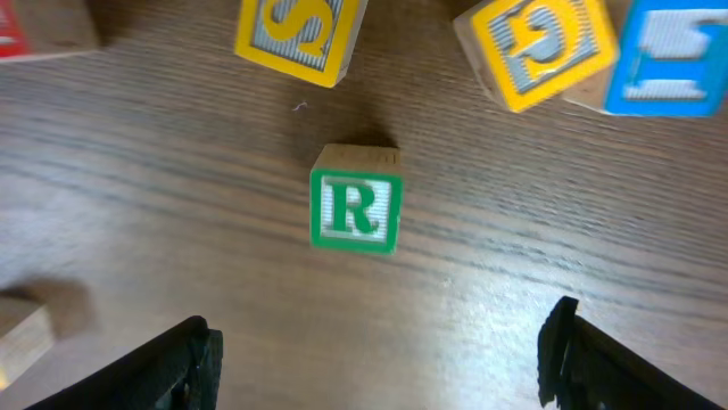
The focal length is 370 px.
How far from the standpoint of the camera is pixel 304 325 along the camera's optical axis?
7.37 inches

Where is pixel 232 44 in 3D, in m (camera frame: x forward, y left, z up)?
(0.134, 0.047, 0.058)

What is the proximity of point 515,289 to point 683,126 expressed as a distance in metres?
0.09

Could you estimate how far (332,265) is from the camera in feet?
0.56

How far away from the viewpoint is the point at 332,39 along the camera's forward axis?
10.2 cm

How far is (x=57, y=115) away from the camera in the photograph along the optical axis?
14.9cm

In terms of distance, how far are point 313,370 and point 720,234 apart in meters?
0.20

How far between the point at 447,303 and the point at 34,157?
0.640 ft

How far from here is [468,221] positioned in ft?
0.52

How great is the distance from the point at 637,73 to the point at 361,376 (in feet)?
0.59

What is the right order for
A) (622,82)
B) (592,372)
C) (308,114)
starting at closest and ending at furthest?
(592,372) < (622,82) < (308,114)

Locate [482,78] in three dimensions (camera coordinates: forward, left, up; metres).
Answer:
(0.122, -0.041, 0.042)

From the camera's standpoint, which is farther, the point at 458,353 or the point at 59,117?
the point at 458,353

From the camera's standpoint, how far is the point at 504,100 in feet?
0.35

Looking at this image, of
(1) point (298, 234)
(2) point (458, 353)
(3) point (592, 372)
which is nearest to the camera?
(3) point (592, 372)

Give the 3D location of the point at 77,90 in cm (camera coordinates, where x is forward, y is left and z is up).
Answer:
(14.5, 11.2, 4.5)

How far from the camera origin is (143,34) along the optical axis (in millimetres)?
134

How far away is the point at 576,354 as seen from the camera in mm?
78

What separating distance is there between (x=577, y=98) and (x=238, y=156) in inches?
4.87

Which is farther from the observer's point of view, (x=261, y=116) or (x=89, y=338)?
(x=89, y=338)

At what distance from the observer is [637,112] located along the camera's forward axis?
0.11 metres

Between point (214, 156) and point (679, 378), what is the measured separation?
25.1 cm

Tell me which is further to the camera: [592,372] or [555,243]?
[555,243]
